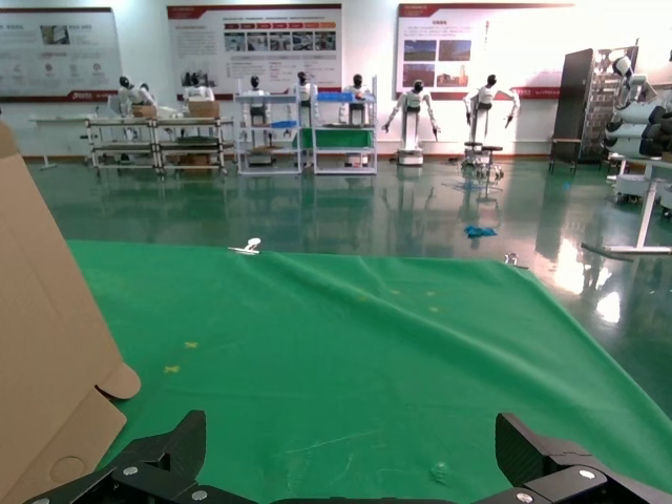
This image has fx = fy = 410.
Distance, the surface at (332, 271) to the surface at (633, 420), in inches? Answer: ~19.5 in
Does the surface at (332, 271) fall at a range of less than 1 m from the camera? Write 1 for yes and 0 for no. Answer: 1
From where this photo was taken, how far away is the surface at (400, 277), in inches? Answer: ~29.5 in
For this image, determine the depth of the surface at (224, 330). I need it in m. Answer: ~0.567 m
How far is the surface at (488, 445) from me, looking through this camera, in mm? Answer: ~376 mm
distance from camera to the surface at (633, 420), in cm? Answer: ~40.8 cm
